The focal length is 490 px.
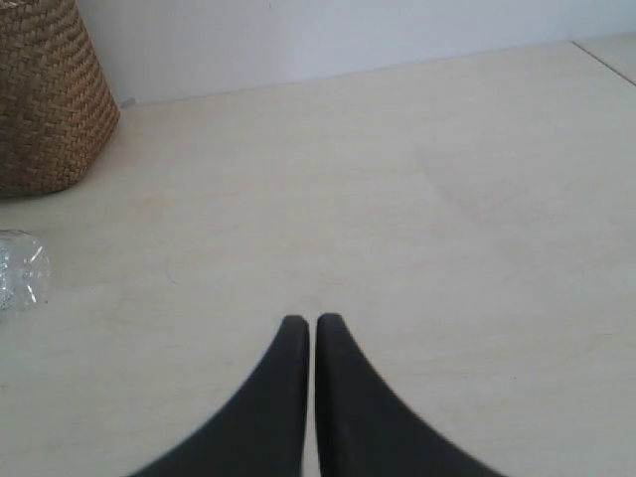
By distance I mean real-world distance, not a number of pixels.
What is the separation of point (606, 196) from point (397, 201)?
15.4cm

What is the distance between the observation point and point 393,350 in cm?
28.8

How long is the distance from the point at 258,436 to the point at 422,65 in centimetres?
60.9

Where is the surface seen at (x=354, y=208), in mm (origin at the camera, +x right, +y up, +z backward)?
(31, 8, -403)

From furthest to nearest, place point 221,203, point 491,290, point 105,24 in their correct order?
point 105,24, point 221,203, point 491,290

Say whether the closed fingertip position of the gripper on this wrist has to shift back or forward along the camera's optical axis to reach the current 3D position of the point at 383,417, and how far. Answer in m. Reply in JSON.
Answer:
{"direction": "back", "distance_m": 0.046}

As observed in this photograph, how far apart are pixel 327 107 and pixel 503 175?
0.225m

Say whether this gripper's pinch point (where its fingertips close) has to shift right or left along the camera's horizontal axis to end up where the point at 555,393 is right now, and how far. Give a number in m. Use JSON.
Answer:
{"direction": "right", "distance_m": 0.123}

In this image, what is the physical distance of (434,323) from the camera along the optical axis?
0.299 meters

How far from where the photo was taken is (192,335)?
317mm

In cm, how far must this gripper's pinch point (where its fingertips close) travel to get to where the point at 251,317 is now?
21.0

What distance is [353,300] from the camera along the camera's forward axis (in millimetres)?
323

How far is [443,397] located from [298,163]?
27.0cm

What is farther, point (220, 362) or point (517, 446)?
point (220, 362)

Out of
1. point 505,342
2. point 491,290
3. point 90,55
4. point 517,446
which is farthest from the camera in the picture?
point 90,55

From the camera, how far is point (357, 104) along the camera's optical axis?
553mm

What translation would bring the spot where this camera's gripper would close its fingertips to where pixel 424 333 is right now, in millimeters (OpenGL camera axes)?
(65, -38, -174)

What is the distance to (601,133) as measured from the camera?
440 mm

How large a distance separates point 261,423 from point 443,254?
290mm

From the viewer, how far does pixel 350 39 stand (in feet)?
1.968

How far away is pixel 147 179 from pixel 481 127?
0.330 metres

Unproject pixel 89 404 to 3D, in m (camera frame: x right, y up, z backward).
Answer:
(-0.131, -0.109, -0.286)

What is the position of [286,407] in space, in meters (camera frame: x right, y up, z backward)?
(-0.005, -0.029, -0.076)

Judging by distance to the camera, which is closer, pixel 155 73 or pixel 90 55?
pixel 90 55

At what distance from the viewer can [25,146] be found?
0.449 m

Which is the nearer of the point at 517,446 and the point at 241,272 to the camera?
the point at 517,446

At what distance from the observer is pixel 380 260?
34.9 centimetres
